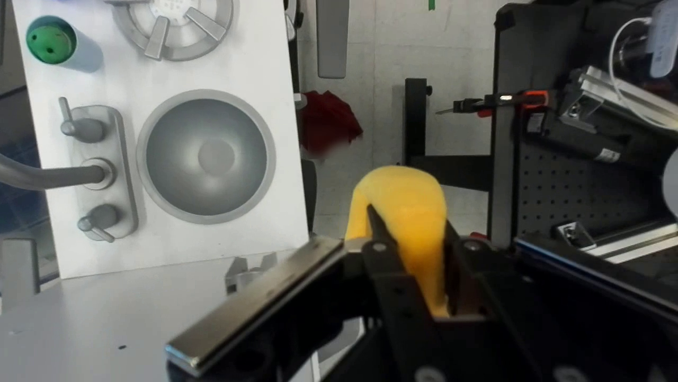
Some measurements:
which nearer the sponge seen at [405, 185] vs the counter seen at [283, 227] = sponge
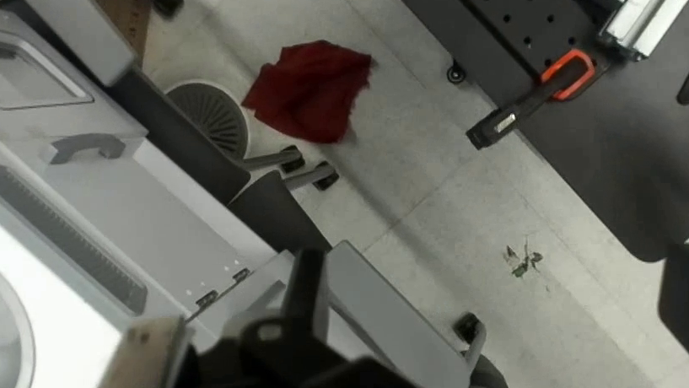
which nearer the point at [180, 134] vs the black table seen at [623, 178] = black table seen at [623, 178]
